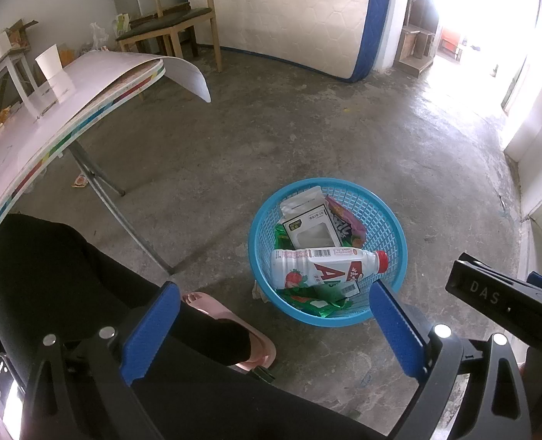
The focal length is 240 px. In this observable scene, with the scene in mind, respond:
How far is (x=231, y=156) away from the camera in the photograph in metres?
0.801

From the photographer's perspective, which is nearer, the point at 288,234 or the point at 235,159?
the point at 288,234

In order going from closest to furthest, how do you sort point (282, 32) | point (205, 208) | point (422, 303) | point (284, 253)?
point (284, 253) → point (422, 303) → point (205, 208) → point (282, 32)

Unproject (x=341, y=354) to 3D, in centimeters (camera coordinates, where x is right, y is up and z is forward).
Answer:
(16.5, -31.9, 47.7)

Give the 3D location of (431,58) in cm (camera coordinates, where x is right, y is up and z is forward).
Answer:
(140.5, 142.9, 134.0)

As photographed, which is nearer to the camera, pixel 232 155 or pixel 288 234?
pixel 288 234

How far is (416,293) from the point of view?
0.525m

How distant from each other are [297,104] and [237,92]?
312 millimetres

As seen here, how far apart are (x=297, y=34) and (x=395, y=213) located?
3.538 ft

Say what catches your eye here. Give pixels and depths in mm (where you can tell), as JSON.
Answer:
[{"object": "pink slipper", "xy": [266, 353], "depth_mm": 457}, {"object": "white cover", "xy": [62, 100]}]

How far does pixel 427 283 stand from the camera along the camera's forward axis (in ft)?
1.754

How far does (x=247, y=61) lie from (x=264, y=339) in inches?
58.46

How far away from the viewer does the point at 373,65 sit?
1058 millimetres

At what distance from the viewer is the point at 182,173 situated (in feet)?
2.552

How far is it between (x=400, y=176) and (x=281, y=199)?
1.755 feet

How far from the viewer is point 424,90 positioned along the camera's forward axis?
106.4 cm

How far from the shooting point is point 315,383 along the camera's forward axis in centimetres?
44.7

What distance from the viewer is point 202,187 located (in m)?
0.742
